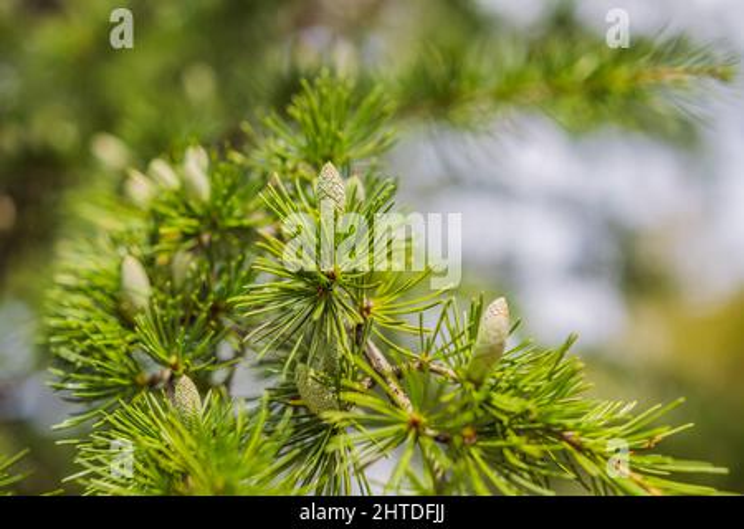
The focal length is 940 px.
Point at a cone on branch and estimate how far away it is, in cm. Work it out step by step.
Position in the image: (490, 341)
Edges: (475, 382), (503, 298)
Size in pixels = sqrt((503 - 475)^2 + (382 - 298)^2) = 89 px
Real size ≈ 3.6 cm
Depth = focal length * real size / size in pixels = 940 * 3.6 / 89 = 38.0 cm
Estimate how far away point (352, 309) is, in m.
0.414
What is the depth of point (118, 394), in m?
0.458
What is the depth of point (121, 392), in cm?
45.9
